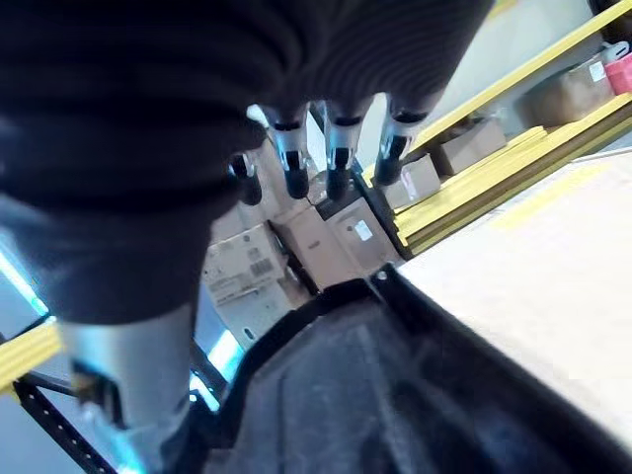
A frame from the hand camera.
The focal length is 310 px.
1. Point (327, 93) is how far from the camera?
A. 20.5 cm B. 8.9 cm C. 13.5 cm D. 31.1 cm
B
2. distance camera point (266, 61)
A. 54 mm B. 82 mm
B
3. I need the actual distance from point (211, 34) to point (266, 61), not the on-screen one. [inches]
0.6 in
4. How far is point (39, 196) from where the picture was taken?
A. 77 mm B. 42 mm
A
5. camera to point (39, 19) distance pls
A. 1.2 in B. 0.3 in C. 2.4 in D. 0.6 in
C
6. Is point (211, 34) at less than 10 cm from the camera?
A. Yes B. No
A
